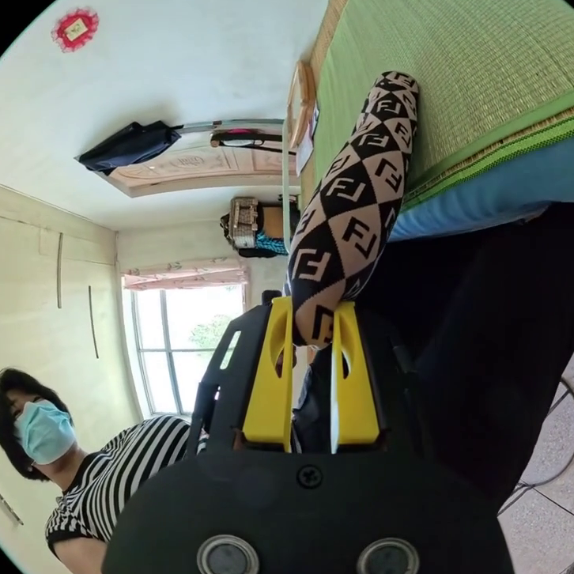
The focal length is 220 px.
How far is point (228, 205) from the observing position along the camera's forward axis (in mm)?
3128

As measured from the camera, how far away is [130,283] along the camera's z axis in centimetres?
350.8

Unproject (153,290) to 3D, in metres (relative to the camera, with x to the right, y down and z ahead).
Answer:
(-2.483, 0.024, 3.766)

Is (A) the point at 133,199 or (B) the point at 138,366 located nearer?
(A) the point at 133,199

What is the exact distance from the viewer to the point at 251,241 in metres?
3.063

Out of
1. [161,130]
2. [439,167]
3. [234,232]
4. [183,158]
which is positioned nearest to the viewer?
[439,167]

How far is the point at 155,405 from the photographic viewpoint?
12.904ft

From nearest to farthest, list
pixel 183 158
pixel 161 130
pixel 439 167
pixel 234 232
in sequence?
1. pixel 439 167
2. pixel 161 130
3. pixel 183 158
4. pixel 234 232

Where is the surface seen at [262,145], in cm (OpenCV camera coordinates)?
(-22.2, -117.1, 164.7)

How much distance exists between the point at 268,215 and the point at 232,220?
48.7cm

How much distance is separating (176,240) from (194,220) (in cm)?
44.6

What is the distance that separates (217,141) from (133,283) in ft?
10.244

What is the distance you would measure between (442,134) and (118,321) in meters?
4.797

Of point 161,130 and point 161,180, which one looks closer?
point 161,130

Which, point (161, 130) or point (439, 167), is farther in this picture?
point (161, 130)

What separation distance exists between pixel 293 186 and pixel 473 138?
8.761 ft

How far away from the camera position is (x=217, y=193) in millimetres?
2729

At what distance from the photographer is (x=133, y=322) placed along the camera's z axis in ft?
12.421

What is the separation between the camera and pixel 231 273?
3.606 m

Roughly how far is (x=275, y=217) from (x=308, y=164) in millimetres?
1939

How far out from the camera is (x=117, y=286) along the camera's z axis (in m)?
3.498

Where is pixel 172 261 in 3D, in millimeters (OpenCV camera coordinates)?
(-1965, -462, 3574)

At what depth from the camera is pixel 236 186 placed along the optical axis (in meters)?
2.582
